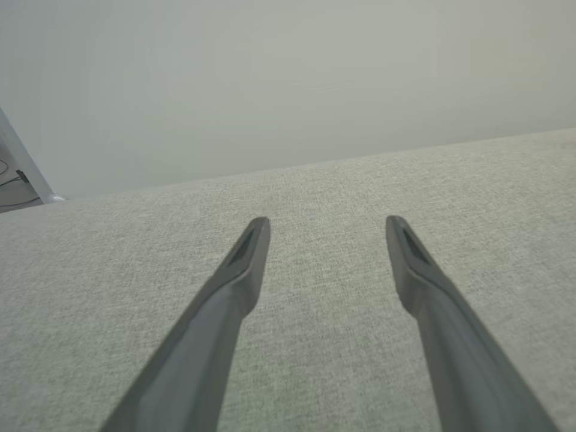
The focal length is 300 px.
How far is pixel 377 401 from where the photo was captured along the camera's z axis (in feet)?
0.34

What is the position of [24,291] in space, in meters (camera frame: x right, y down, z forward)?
(-0.151, 0.043, 0.178)

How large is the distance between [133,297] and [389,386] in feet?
0.43

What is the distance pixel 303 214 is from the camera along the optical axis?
202mm

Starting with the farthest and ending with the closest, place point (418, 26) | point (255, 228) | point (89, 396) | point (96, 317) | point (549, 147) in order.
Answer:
1. point (418, 26)
2. point (549, 147)
3. point (96, 317)
4. point (89, 396)
5. point (255, 228)

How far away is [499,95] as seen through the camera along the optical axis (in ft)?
1.51

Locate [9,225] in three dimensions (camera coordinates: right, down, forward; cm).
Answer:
(-23.2, 0.8, 25.7)

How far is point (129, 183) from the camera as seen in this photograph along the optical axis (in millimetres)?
536

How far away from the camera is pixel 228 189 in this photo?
0.842 feet

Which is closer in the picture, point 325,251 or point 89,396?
point 89,396

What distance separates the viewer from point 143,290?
0.16m

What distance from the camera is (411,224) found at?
0.18m

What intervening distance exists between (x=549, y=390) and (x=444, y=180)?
0.15m

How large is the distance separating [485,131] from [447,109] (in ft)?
0.32

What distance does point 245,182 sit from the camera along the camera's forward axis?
0.27 meters

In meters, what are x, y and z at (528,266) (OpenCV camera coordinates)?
(0.124, 0.026, 0.138)

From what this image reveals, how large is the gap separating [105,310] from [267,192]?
130 mm

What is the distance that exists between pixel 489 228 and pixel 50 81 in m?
0.57

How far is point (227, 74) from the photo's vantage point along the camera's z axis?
43.2 cm

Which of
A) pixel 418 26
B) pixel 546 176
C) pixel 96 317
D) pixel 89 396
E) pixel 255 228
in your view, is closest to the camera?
pixel 255 228

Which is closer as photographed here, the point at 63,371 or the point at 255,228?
the point at 255,228

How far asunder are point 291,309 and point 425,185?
0.14 m

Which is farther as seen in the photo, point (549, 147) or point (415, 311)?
point (549, 147)
